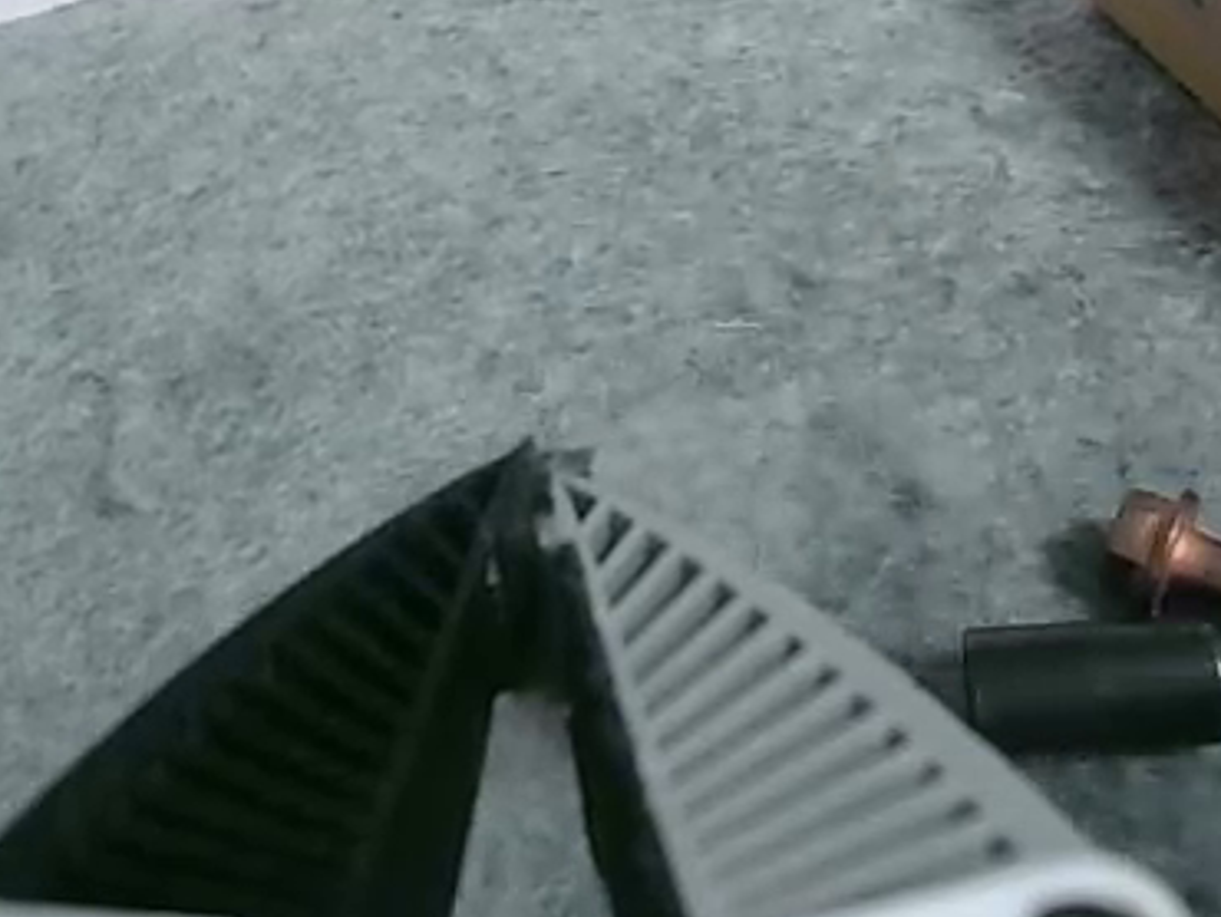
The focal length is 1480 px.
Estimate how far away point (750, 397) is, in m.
0.270
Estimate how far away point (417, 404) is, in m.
0.288
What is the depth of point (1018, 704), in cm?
20.1
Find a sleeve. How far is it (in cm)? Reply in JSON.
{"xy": [1093, 687], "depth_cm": 20.0}
